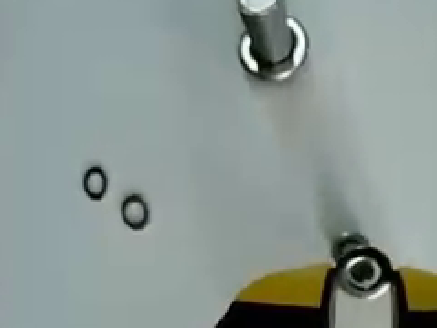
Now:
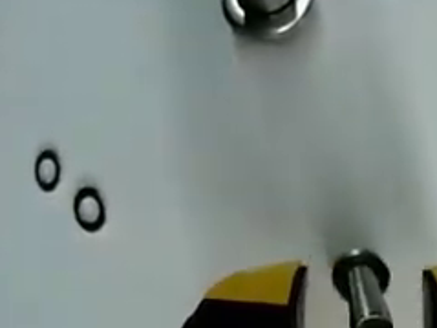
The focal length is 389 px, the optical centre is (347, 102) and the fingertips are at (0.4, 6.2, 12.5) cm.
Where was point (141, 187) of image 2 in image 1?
[178, 196]
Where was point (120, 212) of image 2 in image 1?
[162, 213]
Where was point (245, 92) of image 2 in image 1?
[257, 124]
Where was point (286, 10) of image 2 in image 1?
[286, 61]
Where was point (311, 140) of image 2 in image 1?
[311, 161]
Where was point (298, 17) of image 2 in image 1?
[296, 66]
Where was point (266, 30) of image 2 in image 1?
[271, 76]
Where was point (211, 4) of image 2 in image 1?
[226, 50]
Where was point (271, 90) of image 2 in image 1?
[278, 123]
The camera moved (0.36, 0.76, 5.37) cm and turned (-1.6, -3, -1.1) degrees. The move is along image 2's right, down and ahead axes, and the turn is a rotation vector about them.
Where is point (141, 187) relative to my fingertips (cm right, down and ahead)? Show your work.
Match in image 1: (178, 196)
Lens distortion: too large to triangulate
Depth by eye ≈ 13.8 cm
Right of the camera ≈ -8.2 cm
Down from the camera ≈ 3.4 cm
From the fingertips = (right, down, depth) − fingertips = (-8.2, 3.4, 13.8) − (0.4, 6.2, 12.5) = (-8.6, -2.8, 1.3) cm
Between the fingers? no
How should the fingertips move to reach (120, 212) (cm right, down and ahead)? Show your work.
Match in image 1: (162, 213)
Lens distortion: too large to triangulate
Depth by eye ≈ 13.5 cm
Right of the camera ≈ -9.2 cm
Down from the camera ≈ 4.5 cm
From the fingertips = (right, down, depth) − fingertips = (-9.2, 4.5, 13.5) − (0.4, 6.2, 12.5) = (-9.6, -1.7, 1.0) cm
Between the fingers? no
